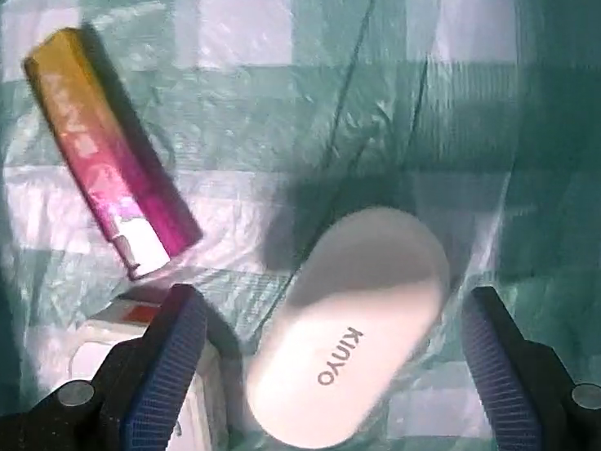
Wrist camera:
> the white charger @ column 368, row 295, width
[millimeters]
Roughly 35mm.
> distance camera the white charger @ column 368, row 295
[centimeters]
The white charger @ column 368, row 295 sits about 11.9cm away.
